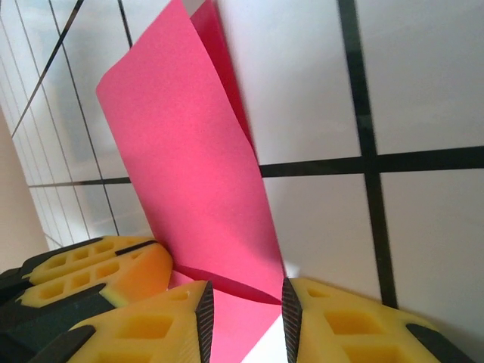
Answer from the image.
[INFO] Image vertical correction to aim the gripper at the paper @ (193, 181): up
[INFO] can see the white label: no
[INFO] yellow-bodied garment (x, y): not in frame
